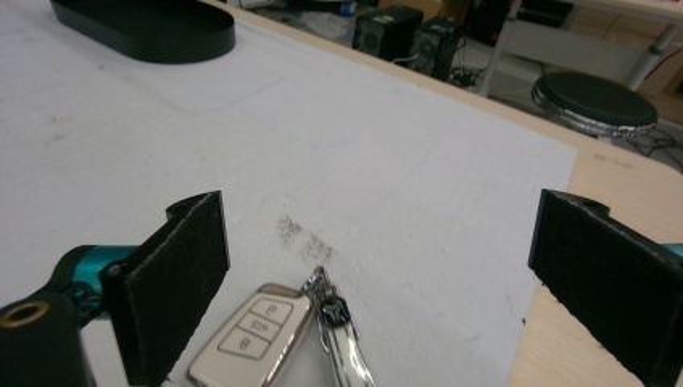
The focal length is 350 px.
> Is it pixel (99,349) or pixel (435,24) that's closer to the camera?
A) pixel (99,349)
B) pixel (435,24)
A
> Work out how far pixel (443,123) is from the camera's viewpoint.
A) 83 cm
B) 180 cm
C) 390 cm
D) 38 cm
D
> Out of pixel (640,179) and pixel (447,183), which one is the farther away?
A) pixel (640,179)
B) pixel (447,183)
A
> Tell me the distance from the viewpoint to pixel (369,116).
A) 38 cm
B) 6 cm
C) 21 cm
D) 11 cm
A
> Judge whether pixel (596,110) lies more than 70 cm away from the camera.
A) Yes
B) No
A
